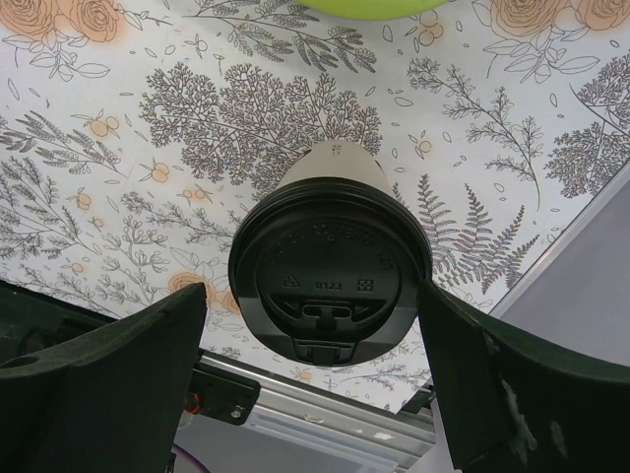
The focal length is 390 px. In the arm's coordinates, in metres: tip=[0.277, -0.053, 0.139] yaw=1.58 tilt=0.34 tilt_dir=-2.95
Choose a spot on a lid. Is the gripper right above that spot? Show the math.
Lid: pixel (331, 258)
Spot straight below the gripper: (313, 275)
Offset right in the picture: about 0.007 m
Offset up in the picture: about 0.009 m
Picture right, in the arm's axes = (cos(yaw), sin(yaw)) = (cos(1.58), sin(1.58)) = (-0.009, 1.000)
Picture up, in the arm's axes = (-sin(yaw), cos(yaw)) = (-1.000, -0.009)
Move = offset right * picture right + offset up * picture up = 0.007 * (-0.009, 1.000) + 0.009 * (-1.000, -0.009) = (-0.009, 0.007) m
Target = tip + move = (0.277, -0.053) + (-0.009, 0.007) = (0.268, -0.046) m
Distance to move = sqrt((-0.009)^2 + 0.007^2) = 0.011 m
Lined up (within 0.02 m)? 0.011 < 0.02, so yes
